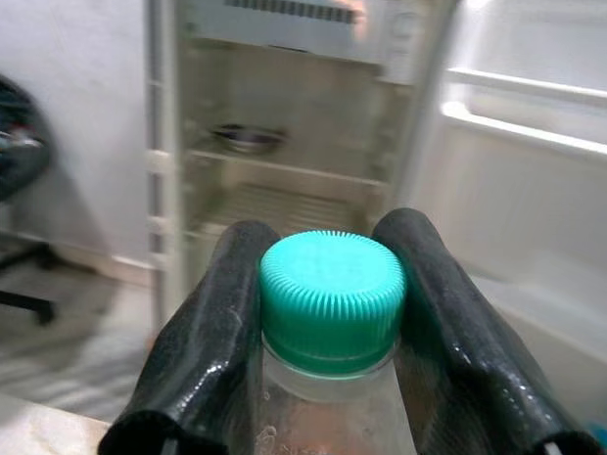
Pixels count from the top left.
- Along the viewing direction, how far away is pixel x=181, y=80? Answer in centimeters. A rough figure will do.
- 67 centimeters
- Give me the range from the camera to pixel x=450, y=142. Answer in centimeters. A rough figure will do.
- 48 centimeters
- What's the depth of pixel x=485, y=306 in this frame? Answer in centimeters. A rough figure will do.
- 7 centimeters
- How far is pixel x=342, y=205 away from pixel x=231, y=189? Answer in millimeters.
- 285 millimeters
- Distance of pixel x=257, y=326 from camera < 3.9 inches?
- Yes
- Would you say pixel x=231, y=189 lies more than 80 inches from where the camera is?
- No
